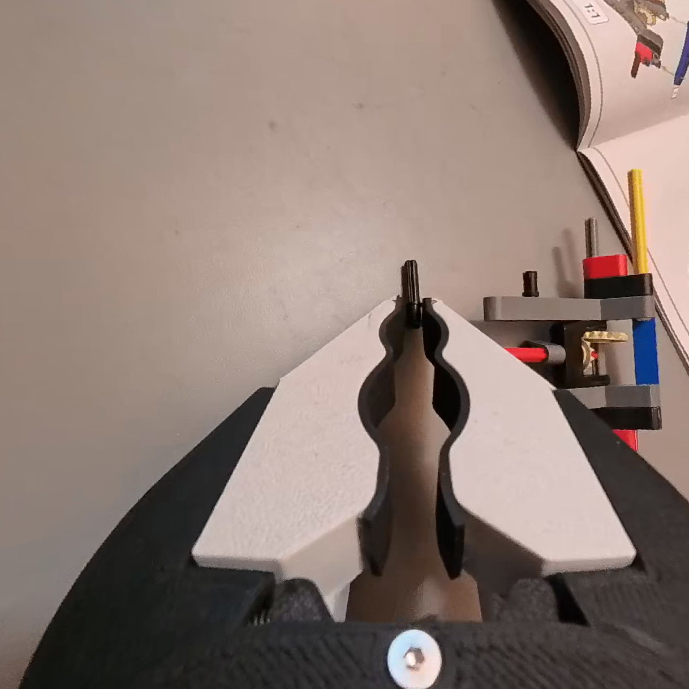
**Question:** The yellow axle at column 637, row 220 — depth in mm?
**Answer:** I'd say 150 millimetres.

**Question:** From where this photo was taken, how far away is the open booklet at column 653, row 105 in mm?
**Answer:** Maybe 194 millimetres.

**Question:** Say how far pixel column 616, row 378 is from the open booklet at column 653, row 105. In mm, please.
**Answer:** It's about 134 millimetres.

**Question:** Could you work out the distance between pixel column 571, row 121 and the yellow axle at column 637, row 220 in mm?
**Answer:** Roughly 70 millimetres.

